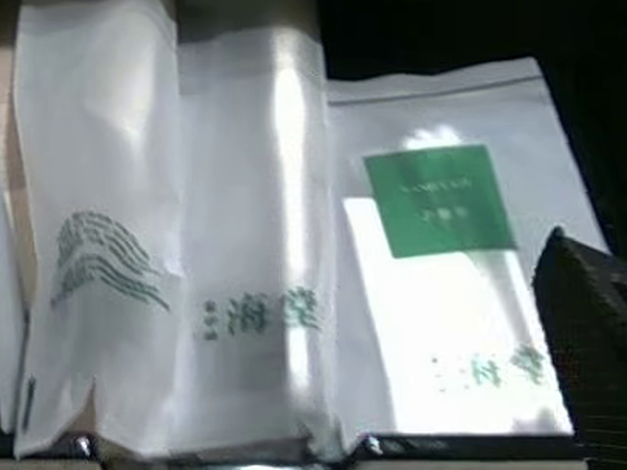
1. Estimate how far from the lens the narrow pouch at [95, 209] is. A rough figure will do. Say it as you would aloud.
Twenty centimetres.
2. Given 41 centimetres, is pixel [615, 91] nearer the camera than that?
Yes.
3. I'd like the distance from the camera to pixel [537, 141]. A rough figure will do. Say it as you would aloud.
Twenty-five centimetres.
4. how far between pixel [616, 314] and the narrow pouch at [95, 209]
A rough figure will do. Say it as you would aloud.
Eleven centimetres.
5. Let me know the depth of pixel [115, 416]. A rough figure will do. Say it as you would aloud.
Seventeen centimetres.
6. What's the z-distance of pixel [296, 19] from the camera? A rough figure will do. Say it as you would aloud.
Twenty-five centimetres.
